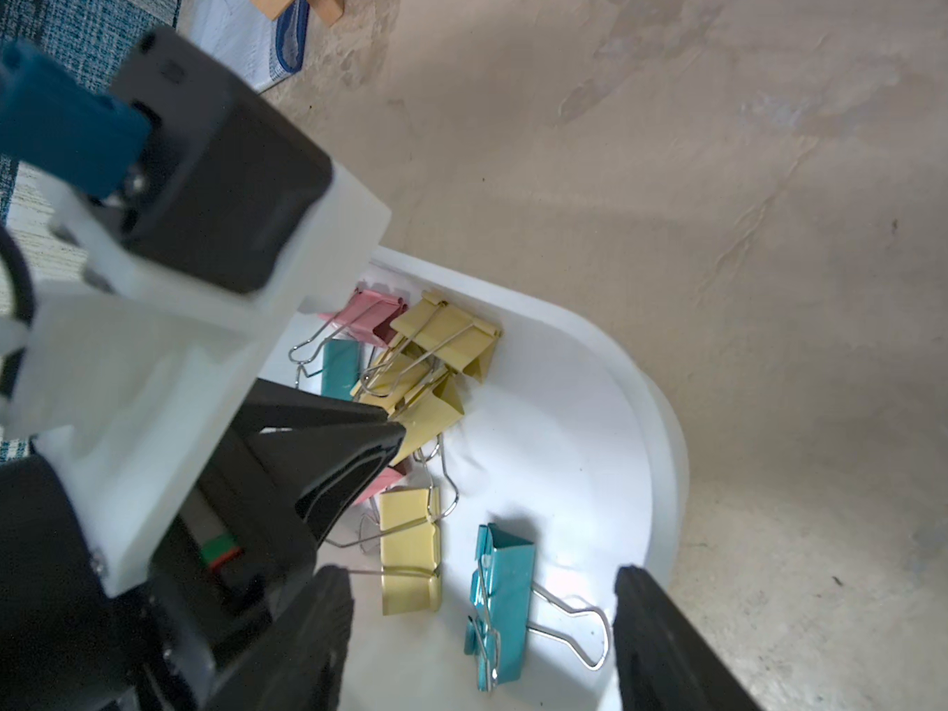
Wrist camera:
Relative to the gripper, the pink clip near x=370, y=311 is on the left.
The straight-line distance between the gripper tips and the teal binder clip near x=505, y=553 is 0.102 m.
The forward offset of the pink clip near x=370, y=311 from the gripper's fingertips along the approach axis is 0.172 m.
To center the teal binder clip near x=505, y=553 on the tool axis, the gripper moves 0.009 m right and 0.073 m down.
